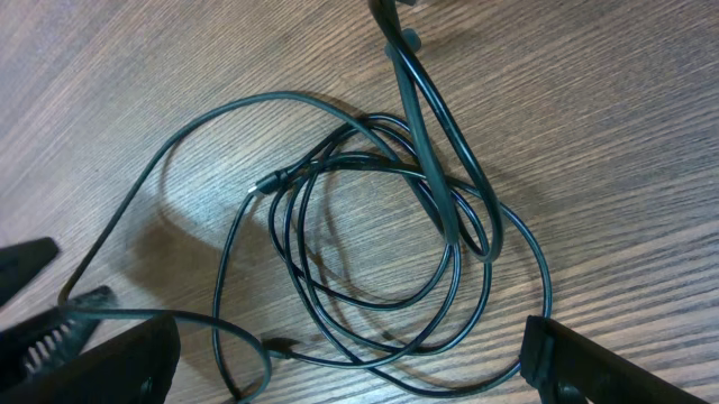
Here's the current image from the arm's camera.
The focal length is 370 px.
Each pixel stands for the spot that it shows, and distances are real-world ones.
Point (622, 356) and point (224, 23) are 27.4 cm apart.
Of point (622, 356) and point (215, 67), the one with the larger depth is point (215, 67).
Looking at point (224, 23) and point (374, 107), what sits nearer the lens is point (374, 107).
